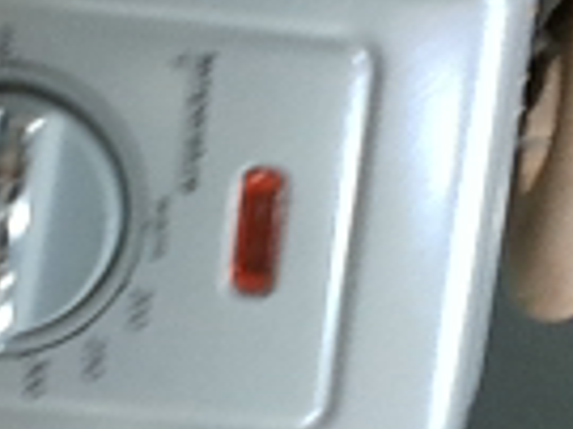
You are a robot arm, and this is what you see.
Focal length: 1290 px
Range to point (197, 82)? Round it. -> about 19 cm
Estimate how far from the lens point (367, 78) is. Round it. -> about 20 cm
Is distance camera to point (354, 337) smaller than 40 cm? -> yes
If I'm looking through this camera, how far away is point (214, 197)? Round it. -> about 19 cm
